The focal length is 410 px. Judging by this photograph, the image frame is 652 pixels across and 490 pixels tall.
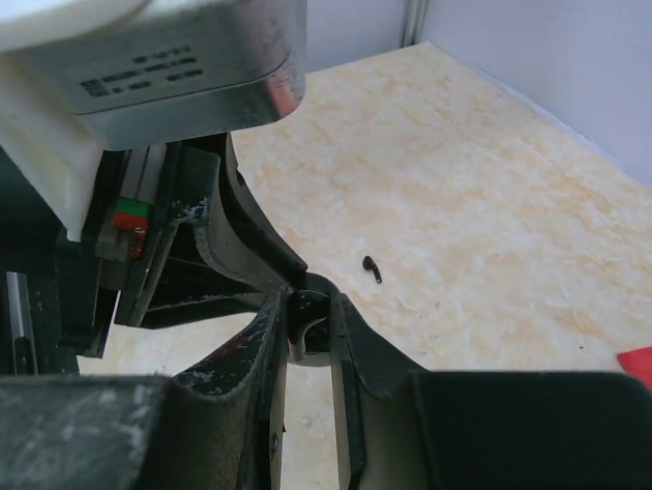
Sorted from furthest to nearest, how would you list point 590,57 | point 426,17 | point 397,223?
1. point 426,17
2. point 590,57
3. point 397,223

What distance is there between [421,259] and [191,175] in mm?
383

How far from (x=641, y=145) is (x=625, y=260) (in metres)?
0.182

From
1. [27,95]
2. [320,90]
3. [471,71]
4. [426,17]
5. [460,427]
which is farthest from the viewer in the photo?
[426,17]

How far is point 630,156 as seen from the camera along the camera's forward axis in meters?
0.551

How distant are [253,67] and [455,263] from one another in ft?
1.398

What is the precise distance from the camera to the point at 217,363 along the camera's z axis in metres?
0.083

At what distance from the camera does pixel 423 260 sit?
457 mm

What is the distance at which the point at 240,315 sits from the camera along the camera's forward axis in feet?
1.344

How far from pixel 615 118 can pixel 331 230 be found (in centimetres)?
42.4

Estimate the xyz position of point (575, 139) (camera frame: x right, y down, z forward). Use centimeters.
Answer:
(37.3, -15.7, 60.2)

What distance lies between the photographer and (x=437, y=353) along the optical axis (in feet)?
1.271

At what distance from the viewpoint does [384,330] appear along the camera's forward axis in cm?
40.2

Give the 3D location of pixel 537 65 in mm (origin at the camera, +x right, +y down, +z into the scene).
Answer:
(327, -276, 623)

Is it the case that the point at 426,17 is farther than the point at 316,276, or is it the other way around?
the point at 426,17

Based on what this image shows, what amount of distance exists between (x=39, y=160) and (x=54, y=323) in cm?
41.2

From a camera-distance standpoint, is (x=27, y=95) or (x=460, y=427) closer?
(x=460, y=427)

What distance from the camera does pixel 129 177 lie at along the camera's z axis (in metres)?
0.097

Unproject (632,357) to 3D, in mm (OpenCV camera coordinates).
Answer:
(289, 106, 378)

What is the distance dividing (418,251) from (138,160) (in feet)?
1.304

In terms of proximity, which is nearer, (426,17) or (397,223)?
(397,223)

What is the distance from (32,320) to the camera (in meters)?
0.408

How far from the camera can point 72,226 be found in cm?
9.0
